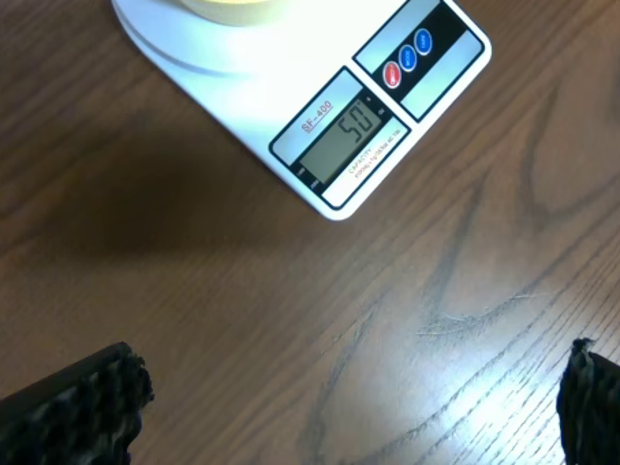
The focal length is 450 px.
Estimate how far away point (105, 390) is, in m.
0.085
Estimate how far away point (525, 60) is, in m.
0.295
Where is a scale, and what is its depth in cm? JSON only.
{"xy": [328, 83], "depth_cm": 26.0}
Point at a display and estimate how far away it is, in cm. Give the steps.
Position in the image: (346, 137)
Edges: (312, 172), (370, 111)
Span in pixels = √((370 − 312)² + (172 − 111)²) = 84 px
Actual span ≈ 5.1 cm
Depth = focal length × actual span ÷ span in pixels = 450 × 5.1 ÷ 84 = 27.3 cm
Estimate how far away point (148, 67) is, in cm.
27.4
